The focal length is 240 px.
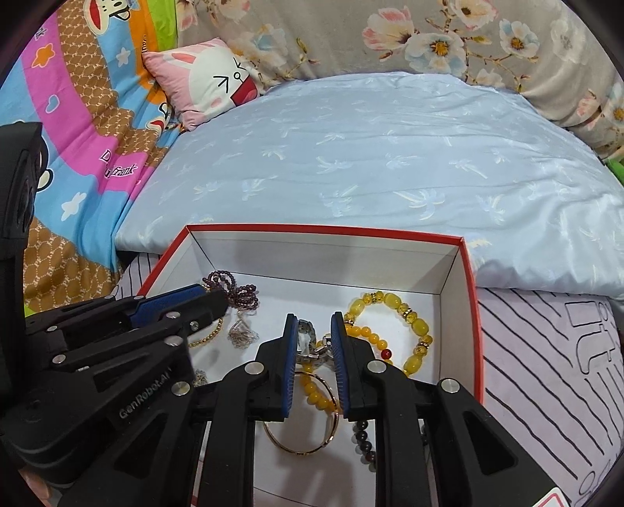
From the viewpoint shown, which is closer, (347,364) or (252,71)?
(347,364)

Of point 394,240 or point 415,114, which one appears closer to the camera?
point 394,240

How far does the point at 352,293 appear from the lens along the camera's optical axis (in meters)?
0.198

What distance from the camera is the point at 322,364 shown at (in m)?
0.163

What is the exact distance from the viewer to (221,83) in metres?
0.580

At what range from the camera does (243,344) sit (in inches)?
7.30

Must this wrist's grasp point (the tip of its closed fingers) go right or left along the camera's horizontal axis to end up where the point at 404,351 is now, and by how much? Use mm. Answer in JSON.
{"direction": "right", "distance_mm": 65}

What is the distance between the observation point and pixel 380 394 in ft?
0.212

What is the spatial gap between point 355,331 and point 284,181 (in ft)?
0.615

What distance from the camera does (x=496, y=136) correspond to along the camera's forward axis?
1.000ft

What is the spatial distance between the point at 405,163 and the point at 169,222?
0.298 metres

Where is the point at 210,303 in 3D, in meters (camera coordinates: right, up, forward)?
(-0.060, -0.024, 0.131)

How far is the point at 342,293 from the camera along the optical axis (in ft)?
0.657

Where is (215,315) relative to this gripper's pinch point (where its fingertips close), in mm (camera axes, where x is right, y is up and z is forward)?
(-60, 5, 6)

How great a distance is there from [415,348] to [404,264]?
62mm

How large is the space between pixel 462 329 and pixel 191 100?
819 mm

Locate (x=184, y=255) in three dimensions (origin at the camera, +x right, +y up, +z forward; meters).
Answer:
(-0.119, 0.006, 0.201)

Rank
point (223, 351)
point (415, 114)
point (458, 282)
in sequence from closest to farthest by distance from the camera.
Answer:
point (458, 282) → point (223, 351) → point (415, 114)

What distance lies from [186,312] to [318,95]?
0.688 metres

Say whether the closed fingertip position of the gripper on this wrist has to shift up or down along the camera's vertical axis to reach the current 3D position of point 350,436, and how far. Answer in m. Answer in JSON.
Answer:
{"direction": "down", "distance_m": 0.077}

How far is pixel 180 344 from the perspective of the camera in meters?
0.077

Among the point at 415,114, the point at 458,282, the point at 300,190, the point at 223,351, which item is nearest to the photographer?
the point at 458,282

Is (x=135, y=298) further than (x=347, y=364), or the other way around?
(x=135, y=298)

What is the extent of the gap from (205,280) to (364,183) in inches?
7.39

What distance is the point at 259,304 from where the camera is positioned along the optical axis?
207mm

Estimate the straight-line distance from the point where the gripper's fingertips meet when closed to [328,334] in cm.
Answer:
4.8

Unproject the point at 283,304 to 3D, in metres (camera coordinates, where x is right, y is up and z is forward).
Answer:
(-0.026, -0.036, 0.205)
